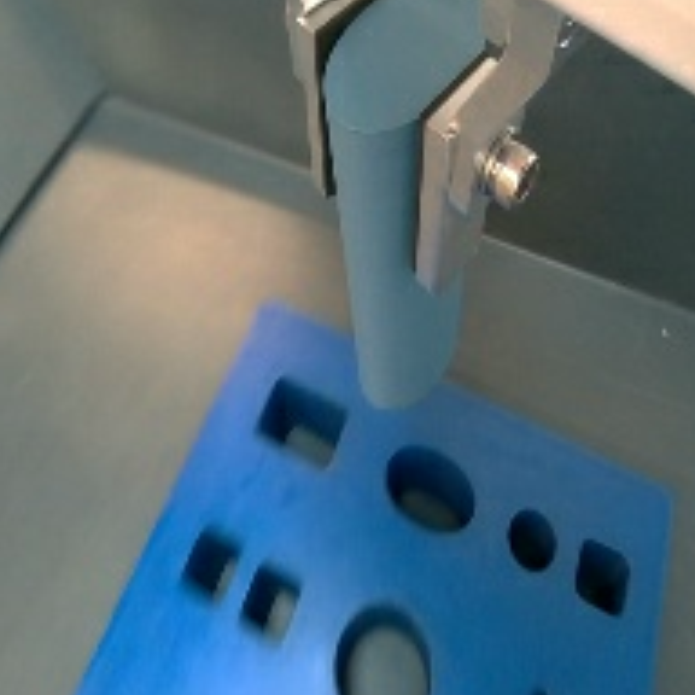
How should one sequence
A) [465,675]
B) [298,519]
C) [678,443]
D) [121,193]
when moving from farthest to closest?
[121,193] → [678,443] → [298,519] → [465,675]

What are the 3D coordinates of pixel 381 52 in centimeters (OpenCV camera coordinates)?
(0.7, -4.7, 11.8)

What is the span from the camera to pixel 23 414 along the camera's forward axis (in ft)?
1.193

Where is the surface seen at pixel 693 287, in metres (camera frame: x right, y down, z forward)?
(0.220, -0.028, 0.351)

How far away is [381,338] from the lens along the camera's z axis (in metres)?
0.166

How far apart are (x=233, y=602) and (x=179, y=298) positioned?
7.16 inches

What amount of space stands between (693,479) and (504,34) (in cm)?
29.6

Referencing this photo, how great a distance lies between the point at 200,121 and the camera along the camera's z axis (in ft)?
1.468

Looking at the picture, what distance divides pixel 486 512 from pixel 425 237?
170mm

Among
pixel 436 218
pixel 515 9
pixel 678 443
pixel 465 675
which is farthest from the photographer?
pixel 678 443

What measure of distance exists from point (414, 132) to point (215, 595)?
0.241m

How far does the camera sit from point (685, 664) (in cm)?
28.2

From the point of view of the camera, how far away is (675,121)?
12.07 inches

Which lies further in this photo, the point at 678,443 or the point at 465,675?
the point at 678,443

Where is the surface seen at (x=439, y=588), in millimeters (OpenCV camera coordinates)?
(42, 82, 258)

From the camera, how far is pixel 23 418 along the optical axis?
362mm

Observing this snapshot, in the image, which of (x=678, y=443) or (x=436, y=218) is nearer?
(x=436, y=218)

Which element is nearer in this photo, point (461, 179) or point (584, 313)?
point (461, 179)

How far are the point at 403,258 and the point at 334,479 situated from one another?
158 millimetres

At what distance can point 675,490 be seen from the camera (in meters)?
0.316

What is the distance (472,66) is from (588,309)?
0.286 m

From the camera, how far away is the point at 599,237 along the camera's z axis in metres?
0.360

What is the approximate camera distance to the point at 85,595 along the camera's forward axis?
0.317 metres
